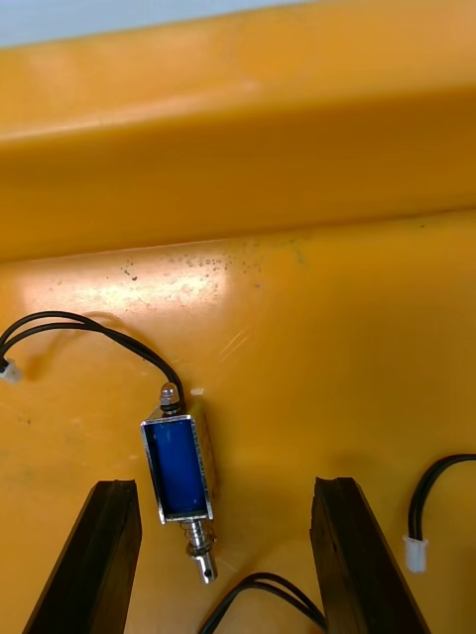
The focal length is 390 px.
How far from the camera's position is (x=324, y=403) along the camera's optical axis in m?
0.118

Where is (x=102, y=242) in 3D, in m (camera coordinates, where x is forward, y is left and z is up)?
(0.115, 0.037, 0.019)

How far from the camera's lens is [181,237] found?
11.7cm

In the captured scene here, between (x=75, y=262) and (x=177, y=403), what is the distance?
56mm

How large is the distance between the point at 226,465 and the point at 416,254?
8.6 centimetres

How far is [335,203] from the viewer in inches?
4.10

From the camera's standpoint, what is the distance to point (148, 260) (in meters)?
0.122

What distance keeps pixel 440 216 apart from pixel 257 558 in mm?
118

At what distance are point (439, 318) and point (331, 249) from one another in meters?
0.038

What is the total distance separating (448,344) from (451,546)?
60 mm

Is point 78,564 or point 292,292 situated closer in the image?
point 78,564

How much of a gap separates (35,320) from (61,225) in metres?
0.039

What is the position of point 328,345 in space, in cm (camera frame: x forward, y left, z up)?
(11.8, -3.0, -1.1)

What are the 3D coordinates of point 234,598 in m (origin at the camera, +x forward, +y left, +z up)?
(0.119, -0.002, -0.090)

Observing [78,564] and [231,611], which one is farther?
[231,611]

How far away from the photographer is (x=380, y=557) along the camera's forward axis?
76 millimetres

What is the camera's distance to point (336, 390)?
118 mm

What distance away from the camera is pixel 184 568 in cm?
12.0

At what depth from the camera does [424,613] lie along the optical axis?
0.115 metres

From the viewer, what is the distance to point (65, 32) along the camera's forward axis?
5.02 inches

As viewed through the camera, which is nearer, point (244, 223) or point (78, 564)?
point (78, 564)
